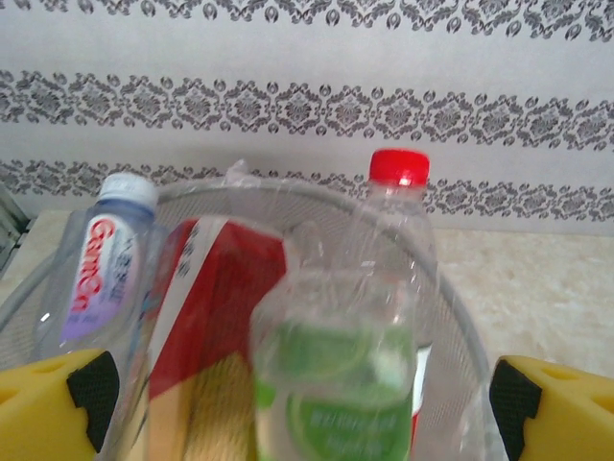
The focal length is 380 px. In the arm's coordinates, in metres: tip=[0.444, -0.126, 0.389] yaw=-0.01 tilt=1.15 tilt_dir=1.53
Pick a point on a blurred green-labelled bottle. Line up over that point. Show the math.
Blurred green-labelled bottle: pixel (336, 385)
Going straight down, the gripper lands at: (294, 412)
Offset right in the image ≈ 0.012 m
Offset up in the image ≈ 0.006 m
Image right, in the arm's axes = (cos(yaw), sin(yaw)) = (cos(-0.01), sin(-0.01)) = (1.000, -0.010)
Image up, in the arm's axes = (-sin(yaw), cos(yaw)) = (0.010, 1.000)
Move = offset right × image right + offset up × image up = 0.012 × (1.000, -0.010) + 0.006 × (0.010, 1.000) = (0.012, 0.006) m
Target = tip + move = (0.444, -0.126) + (0.012, 0.006) = (0.456, -0.120) m
Length of the move = √(0.012² + 0.006²) = 0.013 m
Lined up before the move (within 0.02 m)? 0.013 < 0.02, so yes
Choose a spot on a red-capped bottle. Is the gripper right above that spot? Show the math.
Red-capped bottle: pixel (400, 192)
Going straight down, the gripper lands at: (294, 412)
Offset right in the image ≈ 0.058 m
Offset up in the image ≈ 0.121 m
Image right, in the arm's axes = (cos(yaw), sin(yaw)) = (cos(-0.01), sin(-0.01)) = (1.000, -0.010)
Image up, in the arm's axes = (-sin(yaw), cos(yaw)) = (0.010, 1.000)
Move = offset right × image right + offset up × image up = 0.058 × (1.000, -0.010) + 0.121 × (0.010, 1.000) = (0.059, 0.120) m
Target = tip + move = (0.444, -0.126) + (0.059, 0.120) = (0.503, -0.006) m
Length of the move = √(0.059² + 0.120²) = 0.134 m
Lined up (within 0.02 m)? 0.134 ≥ 0.02, so no
